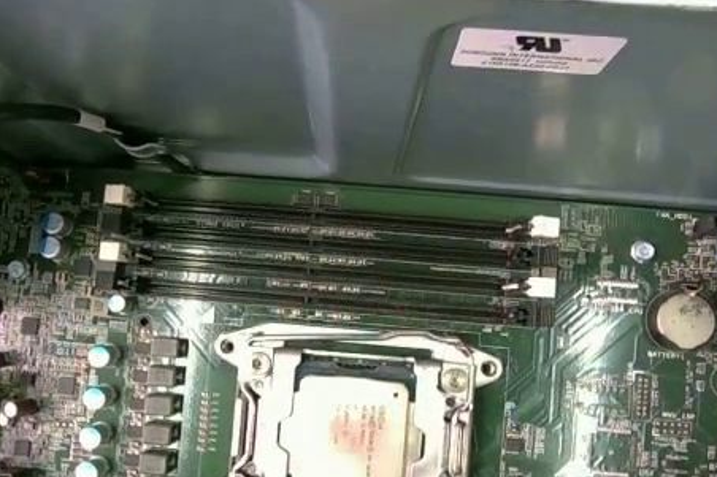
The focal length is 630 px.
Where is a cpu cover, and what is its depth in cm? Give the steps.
Pixel: (357, 355)
Edge pixels: (233, 427), (470, 443)
Size in the image = √((470 - 233)² + (443 - 427)²) = 238 px
True size ≈ 8.3 cm
Depth = focal length · true size / size in the image = 630 · 8.3 / 238 = 22.0 cm
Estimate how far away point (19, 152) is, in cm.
22.4
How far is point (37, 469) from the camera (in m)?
0.23
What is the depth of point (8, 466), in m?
0.23
